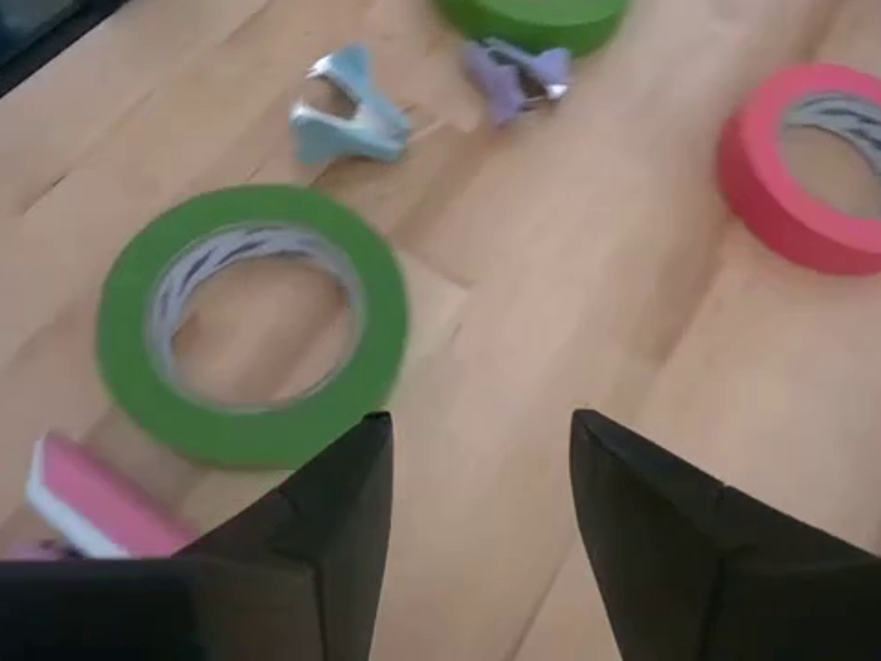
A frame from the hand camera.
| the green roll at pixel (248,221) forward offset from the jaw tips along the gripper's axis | 15 cm |
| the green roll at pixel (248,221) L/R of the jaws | Left |
